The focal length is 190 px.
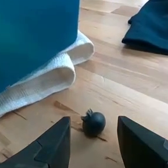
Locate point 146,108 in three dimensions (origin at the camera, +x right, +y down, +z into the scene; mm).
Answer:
(44, 17, 134)

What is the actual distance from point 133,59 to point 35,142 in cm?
13.8

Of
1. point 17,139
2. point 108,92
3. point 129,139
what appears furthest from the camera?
point 108,92

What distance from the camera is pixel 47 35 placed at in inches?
5.37

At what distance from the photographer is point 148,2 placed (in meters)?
0.277

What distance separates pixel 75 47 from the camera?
6.70 inches

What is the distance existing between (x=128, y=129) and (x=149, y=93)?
0.066m

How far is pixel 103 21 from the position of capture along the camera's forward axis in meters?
0.262

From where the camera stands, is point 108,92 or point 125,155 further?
point 108,92

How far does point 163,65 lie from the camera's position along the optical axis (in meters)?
0.173

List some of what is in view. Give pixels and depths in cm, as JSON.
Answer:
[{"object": "dark berry", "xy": [93, 122], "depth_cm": 11.4}]

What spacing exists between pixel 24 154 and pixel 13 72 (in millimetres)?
73

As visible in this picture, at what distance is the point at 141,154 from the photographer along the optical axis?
7.4 centimetres

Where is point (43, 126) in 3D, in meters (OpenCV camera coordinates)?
(-0.027, 0.029, 0.126)

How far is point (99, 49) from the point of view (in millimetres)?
204

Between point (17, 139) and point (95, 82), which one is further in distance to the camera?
point (95, 82)

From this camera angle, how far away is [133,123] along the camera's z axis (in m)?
0.093

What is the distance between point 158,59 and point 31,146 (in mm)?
151
